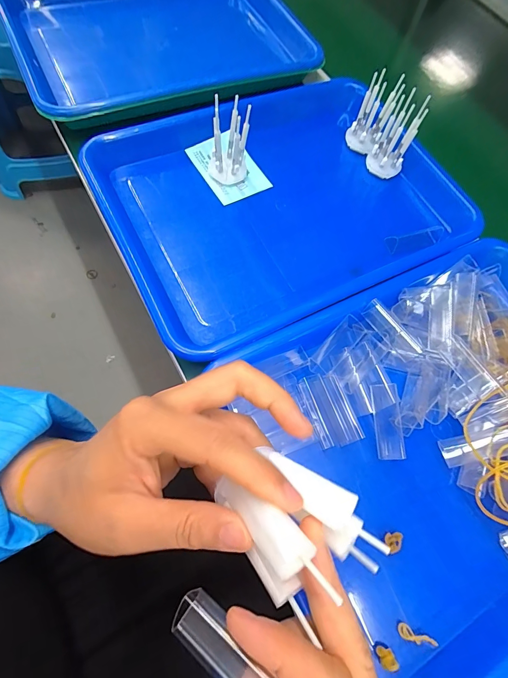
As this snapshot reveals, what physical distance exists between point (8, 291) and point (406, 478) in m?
1.335

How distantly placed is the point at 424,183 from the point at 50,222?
1.313 m

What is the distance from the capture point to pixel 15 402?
0.719ft

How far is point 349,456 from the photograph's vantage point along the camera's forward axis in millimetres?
261

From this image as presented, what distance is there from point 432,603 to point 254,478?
0.614 feet

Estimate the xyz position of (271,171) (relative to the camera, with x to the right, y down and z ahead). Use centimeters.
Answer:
(1.8, -17.7, 36.3)

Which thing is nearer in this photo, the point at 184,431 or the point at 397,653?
the point at 184,431

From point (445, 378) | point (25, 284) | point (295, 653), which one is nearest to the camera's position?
point (295, 653)

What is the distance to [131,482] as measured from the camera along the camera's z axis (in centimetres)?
15.7

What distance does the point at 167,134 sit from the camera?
34.7 cm

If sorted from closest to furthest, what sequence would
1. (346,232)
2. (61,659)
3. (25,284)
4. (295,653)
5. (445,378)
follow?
(295,653) → (61,659) → (445,378) → (346,232) → (25,284)

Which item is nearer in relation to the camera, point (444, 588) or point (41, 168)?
point (444, 588)

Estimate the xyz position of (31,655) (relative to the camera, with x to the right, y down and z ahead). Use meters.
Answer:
(-0.124, 0.177, 0.192)

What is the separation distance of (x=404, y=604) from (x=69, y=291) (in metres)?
1.208

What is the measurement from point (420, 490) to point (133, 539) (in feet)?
0.683

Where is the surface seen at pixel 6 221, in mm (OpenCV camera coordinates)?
(-923, -437, 1279)

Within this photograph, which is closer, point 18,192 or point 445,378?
point 445,378

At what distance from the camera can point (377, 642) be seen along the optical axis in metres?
0.217

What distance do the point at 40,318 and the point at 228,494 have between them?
3.751ft

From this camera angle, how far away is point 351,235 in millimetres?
347

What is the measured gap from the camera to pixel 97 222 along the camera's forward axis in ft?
4.028

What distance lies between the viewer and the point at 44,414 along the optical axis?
0.214 metres

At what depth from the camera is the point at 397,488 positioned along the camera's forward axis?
25.5 cm
